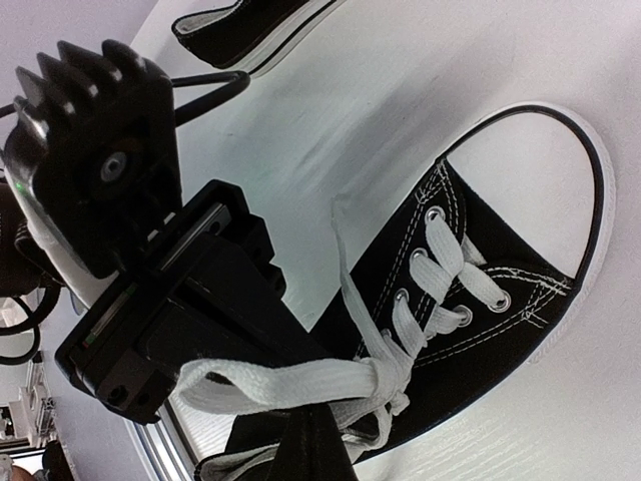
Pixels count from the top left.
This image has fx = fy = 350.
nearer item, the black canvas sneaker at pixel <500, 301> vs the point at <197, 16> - the black canvas sneaker at pixel <500, 301>
